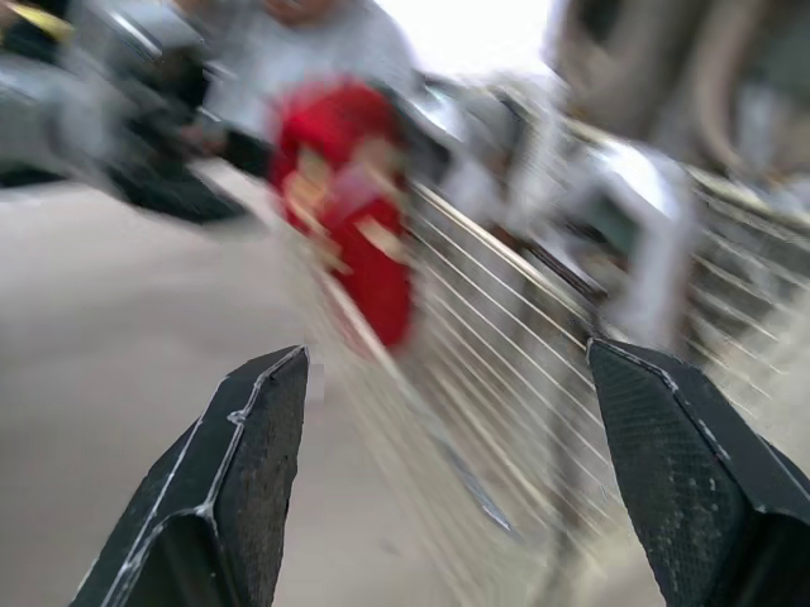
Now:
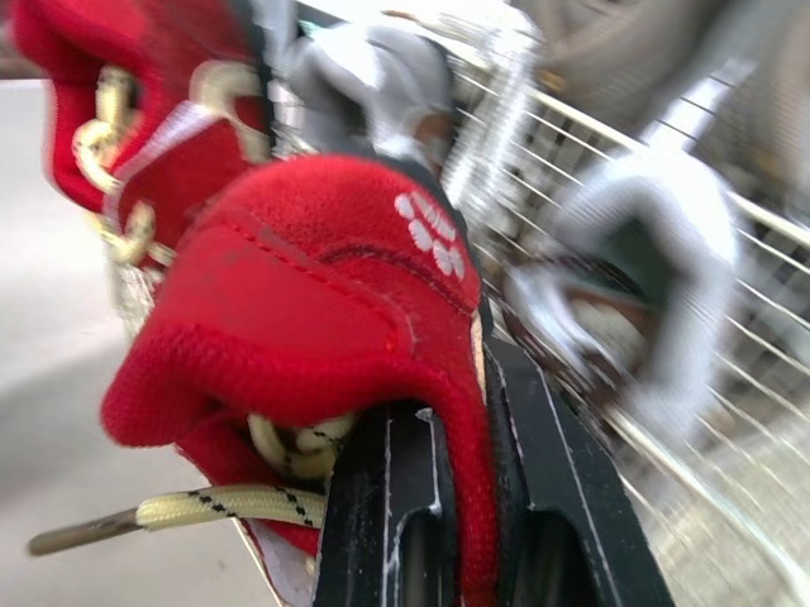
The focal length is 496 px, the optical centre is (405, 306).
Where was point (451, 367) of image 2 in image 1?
moved
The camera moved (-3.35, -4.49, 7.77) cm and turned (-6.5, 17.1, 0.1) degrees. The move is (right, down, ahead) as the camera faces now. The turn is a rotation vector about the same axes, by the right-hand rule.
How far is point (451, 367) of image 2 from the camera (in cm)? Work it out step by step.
Same point in image 1: it moved, so can't triangulate
Depth ≈ 6.8 cm
